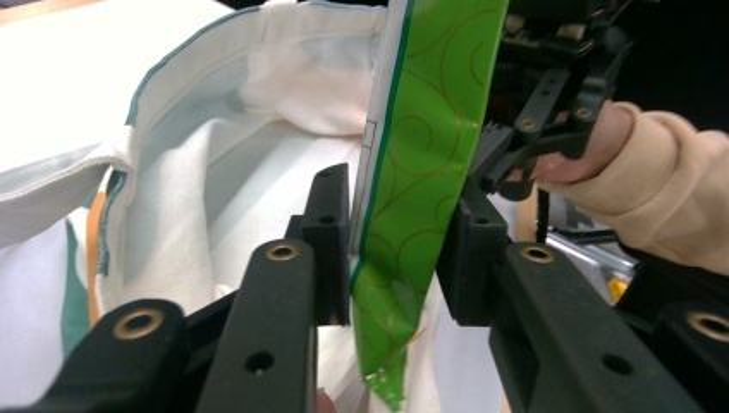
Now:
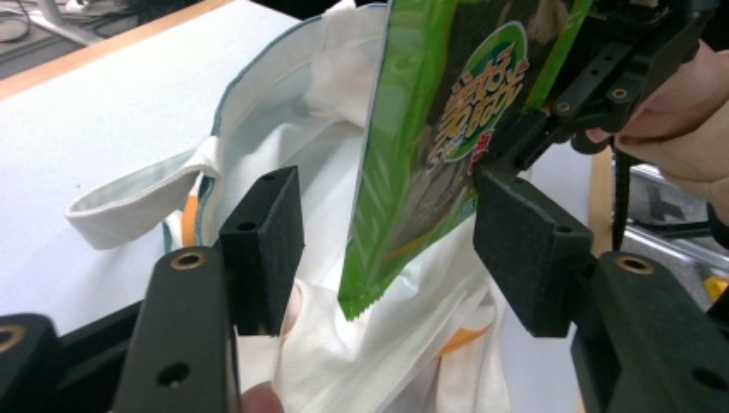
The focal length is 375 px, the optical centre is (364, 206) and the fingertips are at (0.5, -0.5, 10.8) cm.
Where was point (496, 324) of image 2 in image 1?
[427, 330]
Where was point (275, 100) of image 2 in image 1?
[206, 92]
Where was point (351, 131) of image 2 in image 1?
[290, 131]
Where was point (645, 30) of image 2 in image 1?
[576, 57]
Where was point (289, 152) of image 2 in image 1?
[220, 149]
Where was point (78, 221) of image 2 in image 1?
out of view
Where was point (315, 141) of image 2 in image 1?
[249, 140]
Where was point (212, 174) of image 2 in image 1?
[123, 168]
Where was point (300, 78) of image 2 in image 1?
[234, 71]
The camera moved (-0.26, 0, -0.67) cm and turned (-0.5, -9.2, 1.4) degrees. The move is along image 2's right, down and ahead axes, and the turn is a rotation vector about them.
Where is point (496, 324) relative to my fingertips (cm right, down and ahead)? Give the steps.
Match in image 1: (427, 330)
Lens distortion: small
With the camera's turn undone = (427, 330) rotated by (0.5, 9.2, -1.4) degrees = (494, 329)
Disparity in y = 329 - 324 = 5 px, too small to triangulate
Depth ≈ 23.9 cm
Right of the camera = (x - centre x) × depth / focal length = (496 - 364) × 23.9 / 375 = 8.4 cm
Down from the camera = (y - centre y) × depth / focal length = (324 - 206) × 23.9 / 375 = 7.5 cm
From the fingertips = (right, down, depth) - fingertips = (8.4, 7.5, 23.9) - (0.5, -0.5, 10.8) = (7.9, 8.0, 13.1) cm
Between the fingers? no
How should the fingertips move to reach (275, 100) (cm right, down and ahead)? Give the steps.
Match in image 1: (206, 92)
Lens distortion: small
With the camera's turn undone = (206, 92) rotated by (0.5, 9.2, -1.4) degrees = (270, 97)
Disparity in x = 270 - 275 = -5 px, too small to triangulate
Depth ≈ 26.5 cm
Right of the camera = (x - centre x) × depth / focal length = (275 - 364) × 26.5 / 375 = -6.3 cm
Down from the camera = (y - centre y) × depth / focal length = (100 - 206) × 26.5 / 375 = -7.5 cm
From the fingertips = (right, down, depth) - fingertips = (-6.3, -7.5, 26.5) - (0.5, -0.5, 10.8) = (-6.8, -7.0, 15.7) cm
Between the fingers? no
